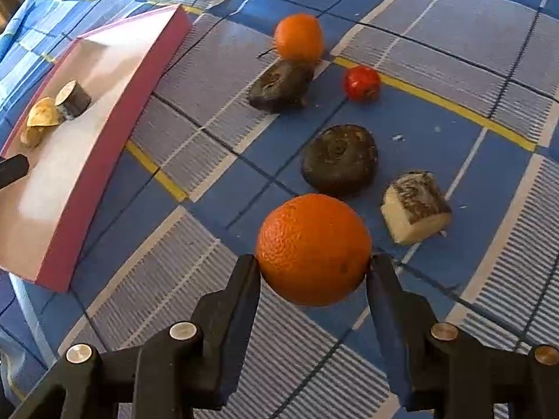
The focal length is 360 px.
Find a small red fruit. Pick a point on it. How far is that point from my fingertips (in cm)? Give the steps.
Where the fingertips would meet: pixel (315, 266), depth ≈ 12.9 cm
Small red fruit: pixel (363, 82), depth ≈ 22.6 cm
Ahead = object depth - fingertip depth = 22.6 - 12.9 = 9.7 cm
Right of the fingertips ≈ 3.2 cm
Down from the fingertips ≈ -9.3 cm
Distance = sqrt(ahead^2 + right^2 + down^2) = sqrt(9.7^2 + 3.2^2 + (-9.3)^2) = 13.8 cm
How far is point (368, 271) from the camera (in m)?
0.112
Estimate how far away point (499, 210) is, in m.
0.179
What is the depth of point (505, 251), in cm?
16.6
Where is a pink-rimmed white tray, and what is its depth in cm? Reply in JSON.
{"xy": [32, 228], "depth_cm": 24.2}
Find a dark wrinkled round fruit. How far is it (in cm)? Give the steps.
Location: (341, 160)
Edges: (302, 160), (377, 160)
Apparent span = 377 - 302 = 75 px
Physical span ≈ 4.2 cm
Depth = focal length * physical span / apparent span = 360 * 4.2 / 75 = 20.2 cm
